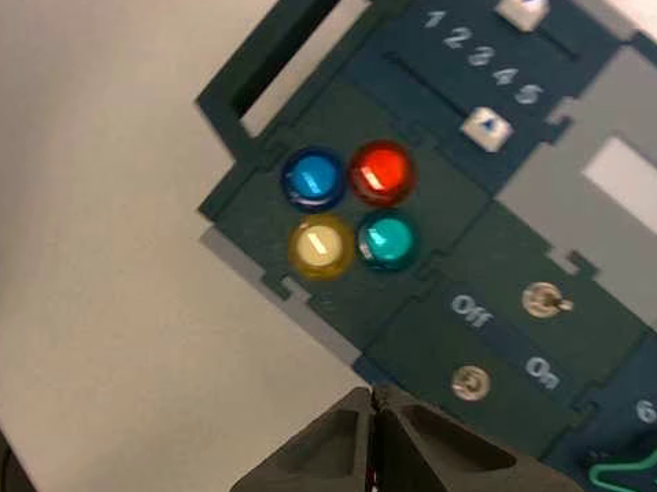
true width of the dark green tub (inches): no dark green tub in view
